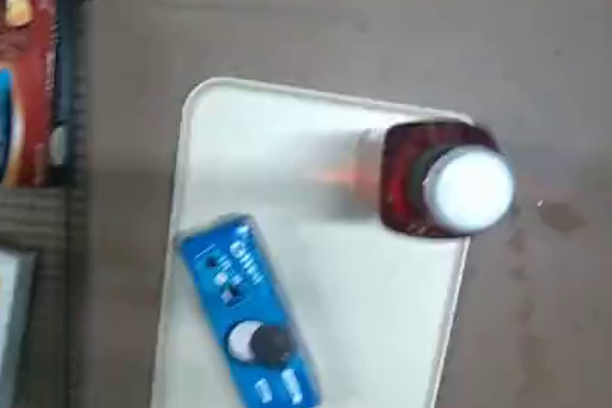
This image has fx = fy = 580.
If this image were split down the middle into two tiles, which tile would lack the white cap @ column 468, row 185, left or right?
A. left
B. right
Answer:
A.
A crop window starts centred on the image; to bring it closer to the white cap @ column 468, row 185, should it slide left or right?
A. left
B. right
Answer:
B.
